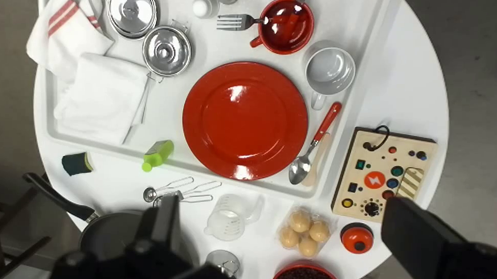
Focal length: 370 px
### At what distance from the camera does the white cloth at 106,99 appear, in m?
Somewhere near 0.793 metres.

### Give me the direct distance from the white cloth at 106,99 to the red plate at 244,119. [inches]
That's roughly 11.6 inches.

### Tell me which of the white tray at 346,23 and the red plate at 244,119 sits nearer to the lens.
I'd say the white tray.

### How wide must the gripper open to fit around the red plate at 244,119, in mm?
roughly 259 millimetres

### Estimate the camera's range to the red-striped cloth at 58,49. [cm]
Roughly 75.1 centimetres from the viewpoint.

